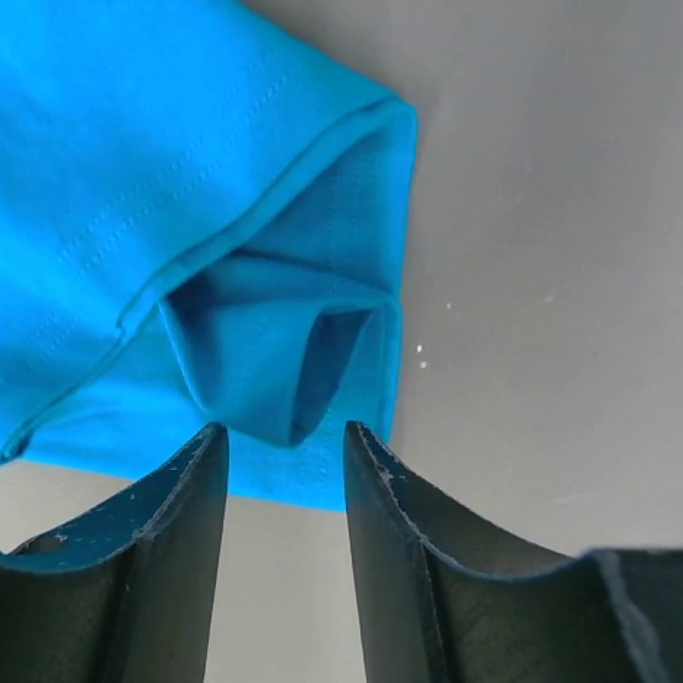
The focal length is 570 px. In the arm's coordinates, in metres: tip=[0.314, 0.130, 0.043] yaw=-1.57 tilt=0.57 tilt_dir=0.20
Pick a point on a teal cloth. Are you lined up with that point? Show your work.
Teal cloth: pixel (118, 218)
Where the gripper would land: (286, 428)
Offset right in the picture ~ -0.045 m
Offset up in the picture ~ 0.053 m
Picture right, in the arm's axes = (cos(yaw), sin(yaw)) = (cos(-1.57), sin(-1.57)) = (0.001, -1.000)
Picture up, in the arm's axes = (-sin(yaw), cos(yaw)) = (1.000, 0.001)
Move = offset right * picture right + offset up * picture up = -0.045 * (0.001, -1.000) + 0.053 * (1.000, 0.001) = (0.053, 0.045) m
New position = tip + move = (0.314, 0.130) + (0.053, 0.045) = (0.367, 0.175) m
Distance to move = sqrt(0.053**2 + 0.045**2) = 0.070 m
Lined up (within 0.02 m)? 0.070 >= 0.02, so no
